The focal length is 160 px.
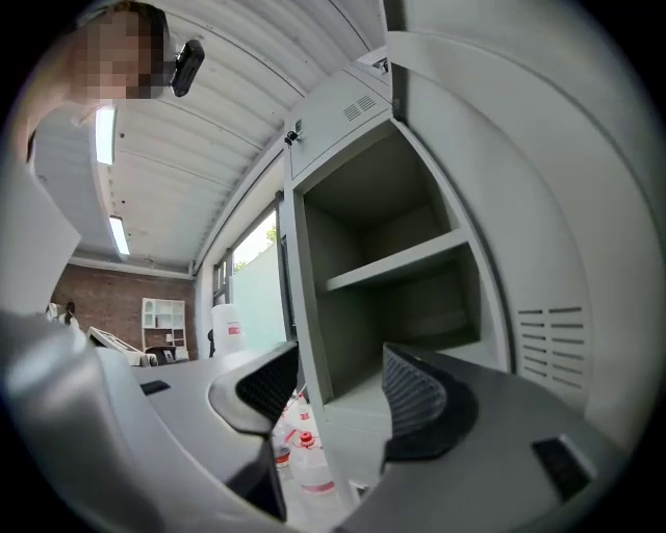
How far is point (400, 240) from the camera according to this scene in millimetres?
565

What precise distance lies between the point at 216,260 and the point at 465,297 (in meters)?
3.85

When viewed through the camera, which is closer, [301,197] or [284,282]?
[301,197]

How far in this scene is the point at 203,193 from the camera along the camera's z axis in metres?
1.64

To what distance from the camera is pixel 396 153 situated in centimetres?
28.0

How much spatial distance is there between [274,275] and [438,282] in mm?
1545

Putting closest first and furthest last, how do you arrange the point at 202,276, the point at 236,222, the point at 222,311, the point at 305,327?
the point at 305,327
the point at 222,311
the point at 236,222
the point at 202,276

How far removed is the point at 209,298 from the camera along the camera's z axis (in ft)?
9.02

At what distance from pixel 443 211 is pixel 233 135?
1.97 m

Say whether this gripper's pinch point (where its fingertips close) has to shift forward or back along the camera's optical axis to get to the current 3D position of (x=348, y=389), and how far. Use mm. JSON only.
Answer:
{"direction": "forward", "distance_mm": 138}

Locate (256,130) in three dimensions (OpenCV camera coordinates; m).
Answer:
(-0.806, -1.399, 1.181)

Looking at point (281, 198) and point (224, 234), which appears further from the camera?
point (224, 234)

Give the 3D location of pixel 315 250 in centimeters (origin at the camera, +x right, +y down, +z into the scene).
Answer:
(-4.5, -4.1, 34.4)

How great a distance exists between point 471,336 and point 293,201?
0.55m

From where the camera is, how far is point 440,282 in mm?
462

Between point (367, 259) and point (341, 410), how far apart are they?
519 mm

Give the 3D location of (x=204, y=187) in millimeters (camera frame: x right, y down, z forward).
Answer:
(-1734, -1068, 1573)

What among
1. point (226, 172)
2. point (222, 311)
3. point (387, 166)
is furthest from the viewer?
point (226, 172)

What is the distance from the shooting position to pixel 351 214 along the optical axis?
1.630 feet

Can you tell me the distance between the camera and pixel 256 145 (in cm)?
133.2

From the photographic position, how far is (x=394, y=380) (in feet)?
0.26

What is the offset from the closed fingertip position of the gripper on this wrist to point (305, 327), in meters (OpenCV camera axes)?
(-0.043, 0.042, 0.138)

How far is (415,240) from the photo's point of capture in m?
0.53

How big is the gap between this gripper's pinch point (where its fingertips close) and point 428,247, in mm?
186

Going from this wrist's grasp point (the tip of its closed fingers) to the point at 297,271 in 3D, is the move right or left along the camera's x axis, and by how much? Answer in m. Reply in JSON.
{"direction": "left", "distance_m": 0.062}

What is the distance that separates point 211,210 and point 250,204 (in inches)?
34.14

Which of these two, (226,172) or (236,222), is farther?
(236,222)
